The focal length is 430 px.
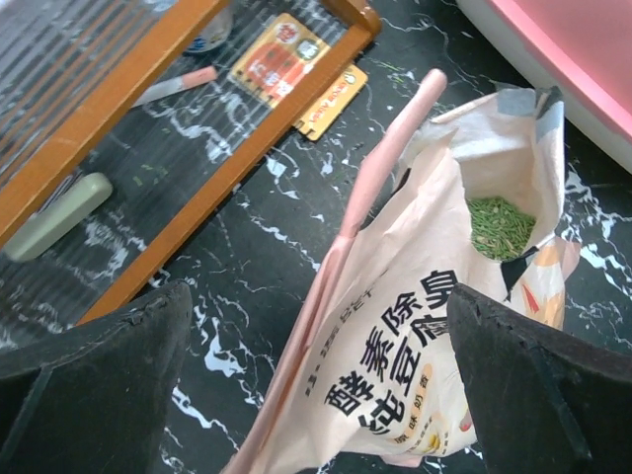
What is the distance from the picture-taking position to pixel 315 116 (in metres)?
0.395

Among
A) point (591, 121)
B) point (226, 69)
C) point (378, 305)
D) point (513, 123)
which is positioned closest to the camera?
point (378, 305)

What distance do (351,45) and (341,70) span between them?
23mm

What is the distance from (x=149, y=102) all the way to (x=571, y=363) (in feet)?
1.393

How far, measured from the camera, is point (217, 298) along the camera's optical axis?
0.404 meters

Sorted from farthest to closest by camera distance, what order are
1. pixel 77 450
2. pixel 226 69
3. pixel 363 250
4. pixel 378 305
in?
pixel 226 69 > pixel 378 305 > pixel 363 250 > pixel 77 450

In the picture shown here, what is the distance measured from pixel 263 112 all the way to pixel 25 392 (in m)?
0.361

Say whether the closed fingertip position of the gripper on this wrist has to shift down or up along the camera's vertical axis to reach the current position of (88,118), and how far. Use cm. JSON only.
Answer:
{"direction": "up", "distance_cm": 8.9}

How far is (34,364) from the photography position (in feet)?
0.251

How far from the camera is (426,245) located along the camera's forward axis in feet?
0.665

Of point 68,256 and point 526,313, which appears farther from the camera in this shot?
point 68,256

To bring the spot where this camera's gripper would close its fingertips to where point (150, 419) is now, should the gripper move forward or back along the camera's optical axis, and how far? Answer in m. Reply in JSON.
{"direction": "back", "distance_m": 0.034}

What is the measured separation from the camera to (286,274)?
40.2cm

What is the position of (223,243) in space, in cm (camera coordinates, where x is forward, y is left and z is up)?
(40.6, 8.7, -0.6)

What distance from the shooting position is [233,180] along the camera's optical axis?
0.384 m

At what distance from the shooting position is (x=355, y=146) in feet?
1.326

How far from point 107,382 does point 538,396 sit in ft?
0.298

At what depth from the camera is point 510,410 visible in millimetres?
98

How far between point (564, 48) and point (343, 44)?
0.180m

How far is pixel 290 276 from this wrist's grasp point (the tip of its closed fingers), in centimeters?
25.4

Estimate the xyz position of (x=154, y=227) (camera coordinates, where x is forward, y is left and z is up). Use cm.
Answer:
(40.8, 15.3, 0.9)

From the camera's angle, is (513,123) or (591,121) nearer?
(513,123)

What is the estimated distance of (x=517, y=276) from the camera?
0.212m

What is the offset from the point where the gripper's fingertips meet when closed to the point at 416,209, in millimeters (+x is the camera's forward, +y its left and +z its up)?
(29, -41, 30)

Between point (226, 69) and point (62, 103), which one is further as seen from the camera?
point (226, 69)

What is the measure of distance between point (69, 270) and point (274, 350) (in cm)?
21.0

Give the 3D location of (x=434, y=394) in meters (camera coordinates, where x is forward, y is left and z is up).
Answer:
(0.259, -0.073, -0.097)
